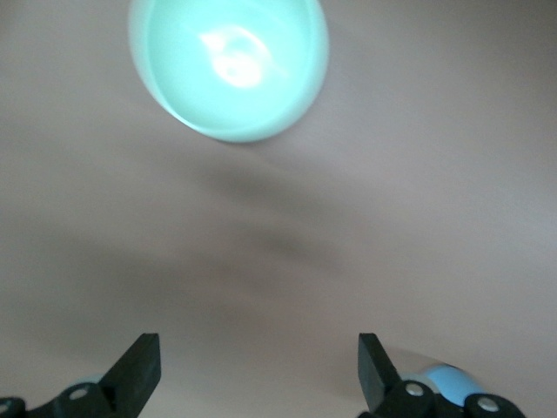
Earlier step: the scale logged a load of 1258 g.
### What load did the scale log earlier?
1258 g

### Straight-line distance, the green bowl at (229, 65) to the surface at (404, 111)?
Around 16.6 cm

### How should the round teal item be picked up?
Pinch it gently by the rim and keep it level while lifting.

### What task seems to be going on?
A gripper seems to be moving over a surface near a teal bowl, perhaps to pick it up.

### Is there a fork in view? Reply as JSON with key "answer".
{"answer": "no"}

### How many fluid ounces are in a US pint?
16 fluid ounces

